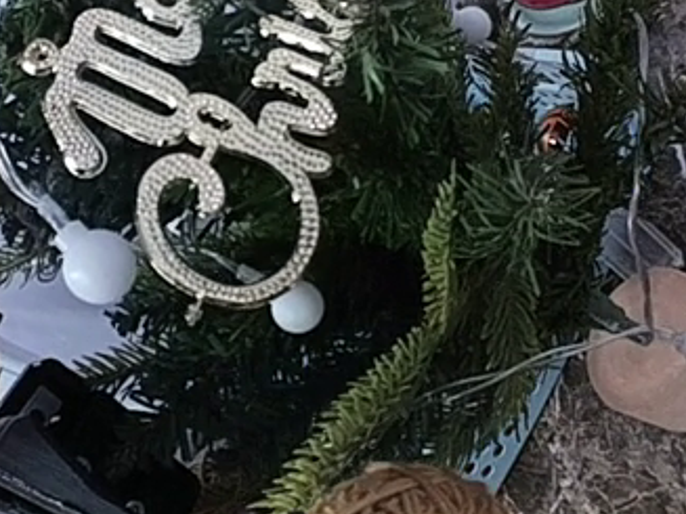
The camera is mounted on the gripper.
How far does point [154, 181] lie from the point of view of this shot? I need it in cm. Roughly 14.3 cm.
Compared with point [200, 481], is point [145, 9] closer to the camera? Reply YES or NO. YES.
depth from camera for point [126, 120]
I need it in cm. Roughly 13.9 cm.
